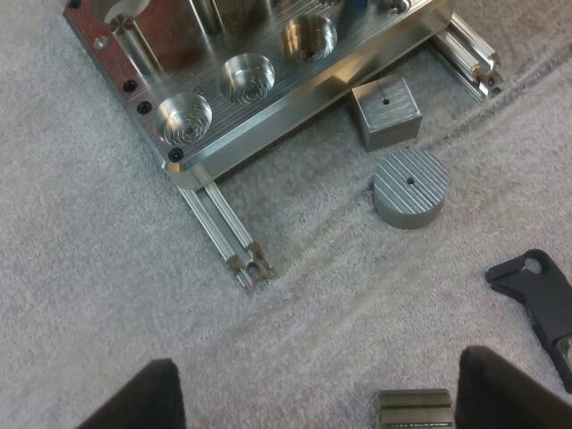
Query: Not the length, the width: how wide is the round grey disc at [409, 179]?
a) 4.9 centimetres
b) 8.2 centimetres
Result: a
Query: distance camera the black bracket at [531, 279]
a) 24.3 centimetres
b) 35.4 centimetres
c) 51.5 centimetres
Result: b
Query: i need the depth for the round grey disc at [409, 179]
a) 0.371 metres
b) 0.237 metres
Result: a
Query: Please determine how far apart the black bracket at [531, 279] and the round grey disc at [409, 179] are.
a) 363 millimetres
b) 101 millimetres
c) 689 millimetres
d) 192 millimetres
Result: b
